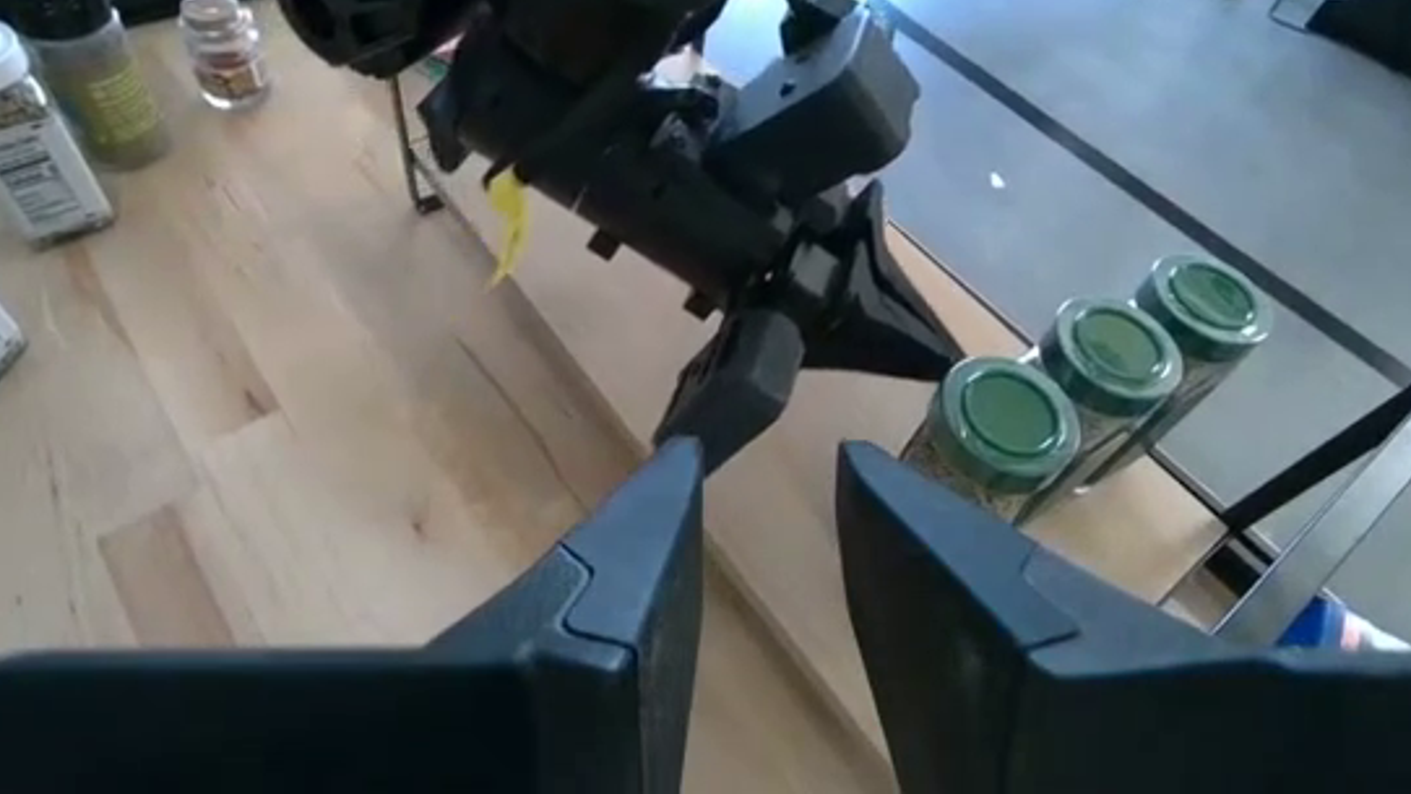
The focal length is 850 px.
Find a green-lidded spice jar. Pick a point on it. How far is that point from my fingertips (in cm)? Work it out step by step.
Where the fingertips would meet: at (776, 474), depth ≈ 10.9 cm
Green-lidded spice jar: at (995, 441), depth ≈ 25.8 cm
Ahead = object depth − fingertip depth = 25.8 − 10.9 = 14.9 cm
Right of the fingertips ≈ 8.1 cm
Down from the fingertips ≈ 1.5 cm
Straight-line distance = √(ahead² + right² + down²) = √(14.9² + 8.1² + 1.5²) = 17.0 cm
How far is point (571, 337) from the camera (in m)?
0.394
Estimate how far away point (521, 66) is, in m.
0.267
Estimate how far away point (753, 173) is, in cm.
27.6
